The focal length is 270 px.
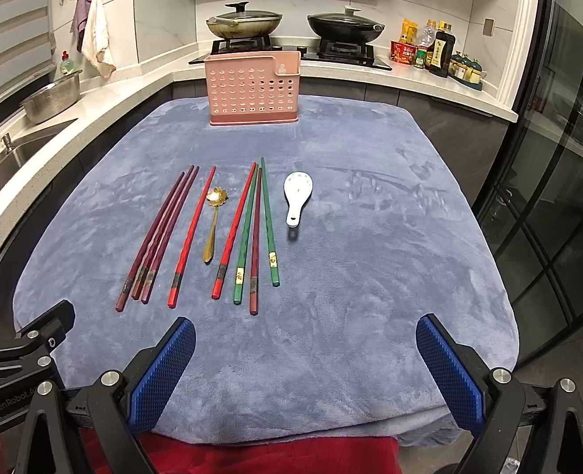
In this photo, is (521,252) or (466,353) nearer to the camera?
(466,353)

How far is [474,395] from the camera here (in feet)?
0.184

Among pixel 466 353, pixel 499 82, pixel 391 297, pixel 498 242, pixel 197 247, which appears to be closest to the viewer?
pixel 466 353

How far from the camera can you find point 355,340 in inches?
9.08

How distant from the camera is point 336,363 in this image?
0.709 ft

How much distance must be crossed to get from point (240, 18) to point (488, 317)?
1.167m

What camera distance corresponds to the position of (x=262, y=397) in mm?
195

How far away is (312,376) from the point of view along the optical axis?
0.683ft

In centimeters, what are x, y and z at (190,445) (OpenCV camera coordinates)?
(-9.1, 18.0, 17.4)

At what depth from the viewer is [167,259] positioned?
0.963ft

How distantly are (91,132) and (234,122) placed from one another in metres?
0.350

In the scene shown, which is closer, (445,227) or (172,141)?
(445,227)

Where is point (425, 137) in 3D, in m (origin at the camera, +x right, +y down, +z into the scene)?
(0.297, -0.226, 0.534)

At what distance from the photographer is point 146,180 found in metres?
0.399

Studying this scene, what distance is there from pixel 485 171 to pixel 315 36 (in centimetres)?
105.8

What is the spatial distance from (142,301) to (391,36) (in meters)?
1.532

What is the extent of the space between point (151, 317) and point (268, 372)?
0.427 feet

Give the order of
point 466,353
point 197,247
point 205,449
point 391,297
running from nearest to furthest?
point 466,353
point 205,449
point 391,297
point 197,247

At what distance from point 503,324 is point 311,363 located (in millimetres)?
223

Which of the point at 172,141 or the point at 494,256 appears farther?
the point at 494,256

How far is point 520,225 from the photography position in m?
0.832

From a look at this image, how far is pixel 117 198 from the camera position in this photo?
0.369 meters

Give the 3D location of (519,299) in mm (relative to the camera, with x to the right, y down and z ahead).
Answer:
(924, 250, 806)
